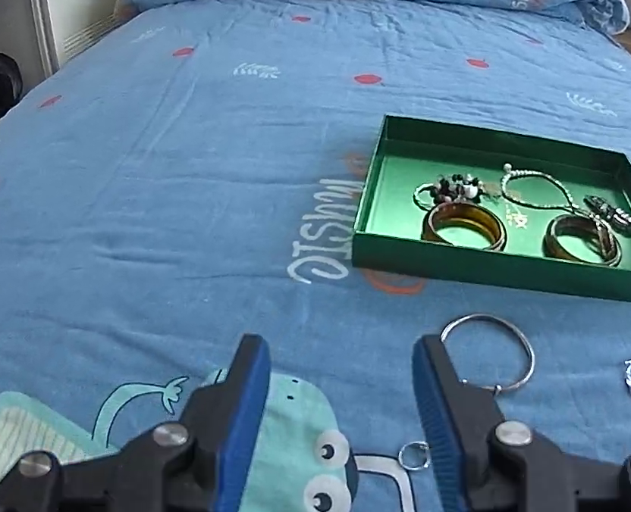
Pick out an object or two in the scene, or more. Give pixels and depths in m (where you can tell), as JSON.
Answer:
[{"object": "large silver ring", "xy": [487, 349]}, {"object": "green tray", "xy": [516, 270], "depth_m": 0.338}]

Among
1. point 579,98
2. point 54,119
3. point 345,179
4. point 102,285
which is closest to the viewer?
point 102,285

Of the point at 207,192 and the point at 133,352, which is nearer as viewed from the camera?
the point at 133,352

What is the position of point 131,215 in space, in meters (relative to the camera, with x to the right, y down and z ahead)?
(-0.182, -0.038, 0.436)

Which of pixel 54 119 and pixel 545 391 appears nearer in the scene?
pixel 545 391

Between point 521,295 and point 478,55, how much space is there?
65.0 centimetres

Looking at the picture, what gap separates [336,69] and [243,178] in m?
0.350

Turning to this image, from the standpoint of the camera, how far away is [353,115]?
1.907 ft

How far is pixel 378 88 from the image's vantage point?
0.654 metres

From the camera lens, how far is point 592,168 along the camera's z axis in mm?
479

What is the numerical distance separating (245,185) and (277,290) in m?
0.150

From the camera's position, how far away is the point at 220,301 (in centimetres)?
35.3

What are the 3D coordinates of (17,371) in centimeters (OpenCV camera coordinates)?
(-23.5, 9.4, 30.5)

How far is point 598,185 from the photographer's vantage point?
0.460m

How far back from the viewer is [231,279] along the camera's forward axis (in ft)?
1.210

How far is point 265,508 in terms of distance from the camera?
24.3 cm

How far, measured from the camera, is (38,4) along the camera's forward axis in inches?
43.60

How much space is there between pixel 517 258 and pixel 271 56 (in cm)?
61.5
